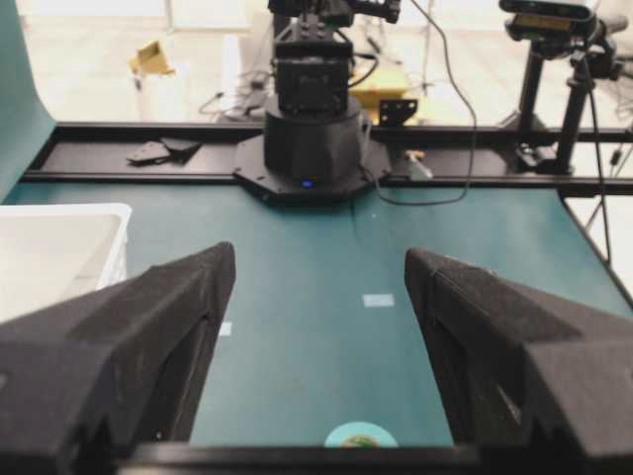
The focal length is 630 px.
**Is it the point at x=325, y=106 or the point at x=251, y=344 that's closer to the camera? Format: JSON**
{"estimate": "point at x=251, y=344"}

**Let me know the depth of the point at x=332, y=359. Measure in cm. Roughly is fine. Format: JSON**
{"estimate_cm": 55}

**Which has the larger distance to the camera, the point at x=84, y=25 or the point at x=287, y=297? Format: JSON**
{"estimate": "point at x=84, y=25"}

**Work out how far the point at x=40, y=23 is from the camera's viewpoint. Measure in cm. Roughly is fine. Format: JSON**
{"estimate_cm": 450}

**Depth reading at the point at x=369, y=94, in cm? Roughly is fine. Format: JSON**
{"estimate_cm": 115}

